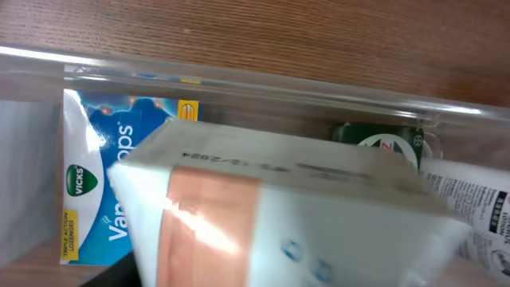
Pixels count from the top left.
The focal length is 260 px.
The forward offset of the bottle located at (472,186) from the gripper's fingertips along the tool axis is 6 cm.
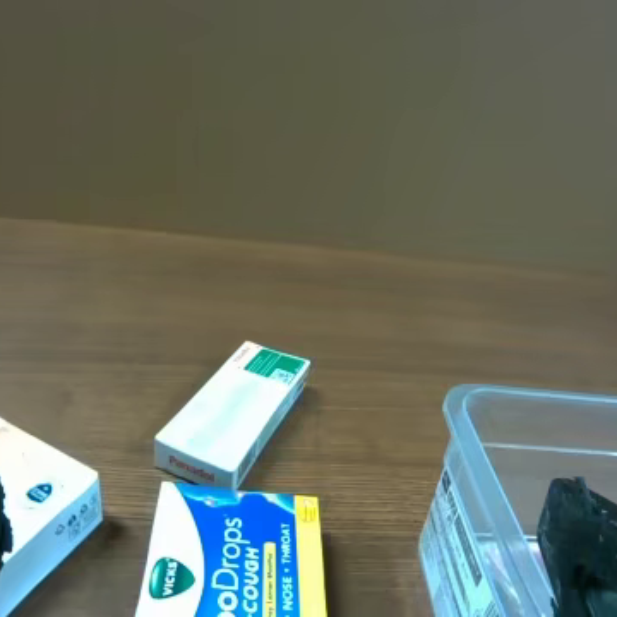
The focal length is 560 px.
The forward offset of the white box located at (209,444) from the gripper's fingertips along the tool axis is 17 cm.
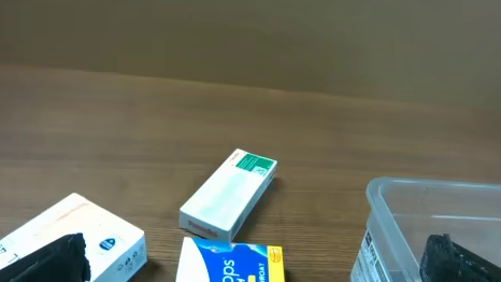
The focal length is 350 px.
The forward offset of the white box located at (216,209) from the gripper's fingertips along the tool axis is 18 cm.
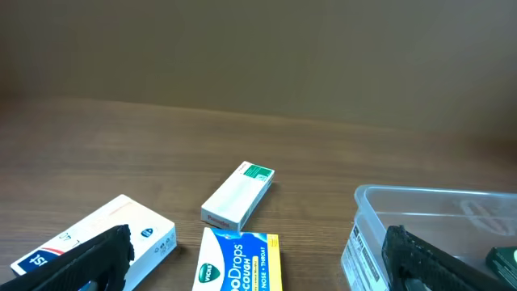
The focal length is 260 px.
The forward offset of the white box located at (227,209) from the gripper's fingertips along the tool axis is 17 cm.
